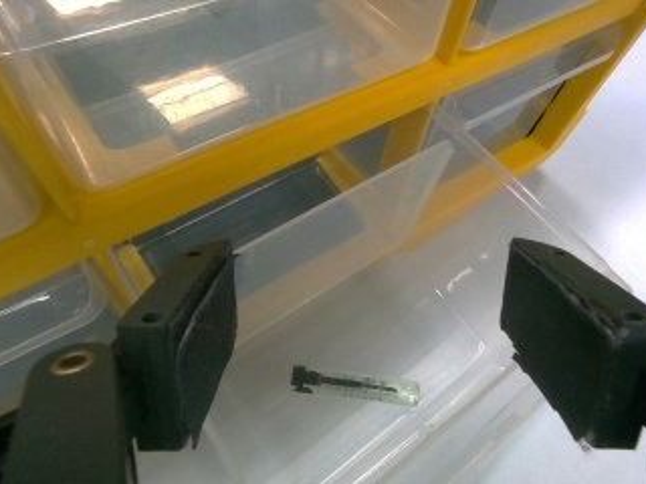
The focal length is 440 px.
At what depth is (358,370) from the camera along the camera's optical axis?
20.9 centimetres

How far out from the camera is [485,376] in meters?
0.214

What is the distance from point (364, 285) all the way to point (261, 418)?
0.274ft

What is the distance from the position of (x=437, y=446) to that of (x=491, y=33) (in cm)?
17.0

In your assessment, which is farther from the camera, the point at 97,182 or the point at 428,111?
the point at 428,111

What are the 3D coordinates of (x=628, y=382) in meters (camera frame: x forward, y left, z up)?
(0.065, -0.046, -0.021)

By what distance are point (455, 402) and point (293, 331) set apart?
0.275 feet

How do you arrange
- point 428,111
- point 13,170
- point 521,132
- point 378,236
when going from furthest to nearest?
point 521,132 → point 378,236 → point 428,111 → point 13,170

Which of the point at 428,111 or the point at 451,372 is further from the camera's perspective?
the point at 451,372

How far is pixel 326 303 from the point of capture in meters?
0.225

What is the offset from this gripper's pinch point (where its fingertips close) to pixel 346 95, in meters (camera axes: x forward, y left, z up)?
(0.020, 0.004, 0.052)

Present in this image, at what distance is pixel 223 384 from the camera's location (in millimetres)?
201

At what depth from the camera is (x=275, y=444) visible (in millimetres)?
190

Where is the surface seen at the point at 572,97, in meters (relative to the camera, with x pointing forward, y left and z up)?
(0.238, -0.137, 0.080)

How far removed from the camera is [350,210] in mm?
149

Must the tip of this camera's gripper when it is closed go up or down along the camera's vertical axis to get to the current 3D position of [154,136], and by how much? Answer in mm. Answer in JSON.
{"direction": "up", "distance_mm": 33}

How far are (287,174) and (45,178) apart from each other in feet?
0.565

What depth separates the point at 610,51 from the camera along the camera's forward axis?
206mm

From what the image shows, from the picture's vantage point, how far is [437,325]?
0.738ft

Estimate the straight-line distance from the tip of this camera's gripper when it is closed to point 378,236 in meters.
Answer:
0.076

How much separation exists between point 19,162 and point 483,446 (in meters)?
0.204

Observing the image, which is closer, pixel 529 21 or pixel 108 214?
pixel 108 214

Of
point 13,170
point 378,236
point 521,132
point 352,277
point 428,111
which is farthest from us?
point 521,132

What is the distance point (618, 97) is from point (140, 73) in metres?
0.366

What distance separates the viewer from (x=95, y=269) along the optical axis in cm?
11.5

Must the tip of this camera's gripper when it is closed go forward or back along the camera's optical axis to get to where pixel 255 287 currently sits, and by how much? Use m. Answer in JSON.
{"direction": "forward", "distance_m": 0.036}

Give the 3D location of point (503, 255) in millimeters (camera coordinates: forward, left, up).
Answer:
(250, -104, -8)
